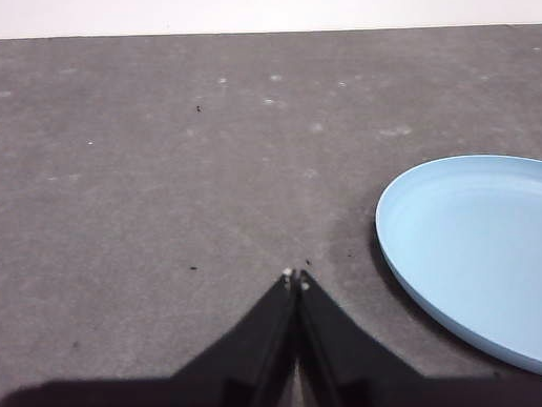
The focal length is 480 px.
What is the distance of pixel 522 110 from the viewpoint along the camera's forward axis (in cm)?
50.8

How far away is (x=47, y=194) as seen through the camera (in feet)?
1.24

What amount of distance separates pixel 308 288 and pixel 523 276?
0.755 feet

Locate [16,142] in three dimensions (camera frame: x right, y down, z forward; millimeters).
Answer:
(-231, -56, 448)

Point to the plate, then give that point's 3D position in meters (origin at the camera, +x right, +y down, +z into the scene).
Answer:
[508, 252], at (0.157, 0.033, 0.309)

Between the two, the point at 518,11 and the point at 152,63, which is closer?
the point at 152,63

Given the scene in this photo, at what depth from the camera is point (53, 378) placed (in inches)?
9.63

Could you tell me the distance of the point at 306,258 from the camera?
31.4 cm

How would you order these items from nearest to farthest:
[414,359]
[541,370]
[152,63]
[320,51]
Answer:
[541,370]
[414,359]
[152,63]
[320,51]

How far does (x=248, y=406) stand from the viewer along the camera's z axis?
0.234 feet

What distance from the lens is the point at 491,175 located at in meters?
0.37

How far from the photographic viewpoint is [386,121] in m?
0.49

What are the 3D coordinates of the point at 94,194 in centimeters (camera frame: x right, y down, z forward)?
(-13.6, -0.7, 37.7)

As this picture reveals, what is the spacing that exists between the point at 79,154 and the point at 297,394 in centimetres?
29.9

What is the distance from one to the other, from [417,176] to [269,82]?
0.924 feet

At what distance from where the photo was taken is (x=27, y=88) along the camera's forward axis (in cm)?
55.6

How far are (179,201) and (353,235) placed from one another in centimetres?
13.5

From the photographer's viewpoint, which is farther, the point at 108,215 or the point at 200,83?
the point at 200,83
